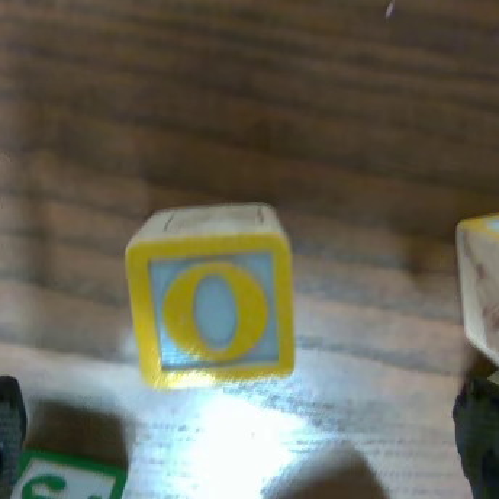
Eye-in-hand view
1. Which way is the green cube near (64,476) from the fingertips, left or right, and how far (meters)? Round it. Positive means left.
+0.04
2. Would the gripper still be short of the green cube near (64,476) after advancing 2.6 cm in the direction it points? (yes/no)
no
